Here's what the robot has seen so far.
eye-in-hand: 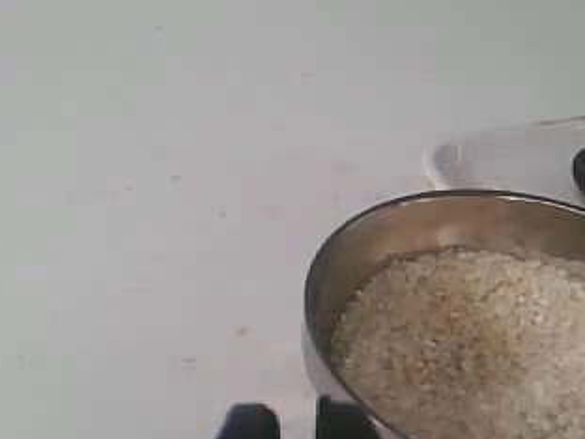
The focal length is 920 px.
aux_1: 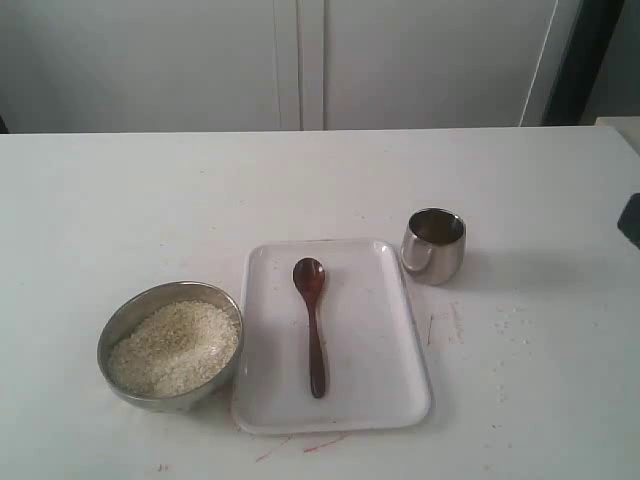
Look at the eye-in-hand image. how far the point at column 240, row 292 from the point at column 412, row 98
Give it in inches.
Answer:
about 8.7in
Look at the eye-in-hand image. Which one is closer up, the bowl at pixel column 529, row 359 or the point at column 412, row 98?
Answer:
the bowl at pixel column 529, row 359
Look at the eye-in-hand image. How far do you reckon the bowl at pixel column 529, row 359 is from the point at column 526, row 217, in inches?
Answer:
about 2.6in
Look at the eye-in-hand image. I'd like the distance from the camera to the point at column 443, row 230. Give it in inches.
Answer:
about 16.3in
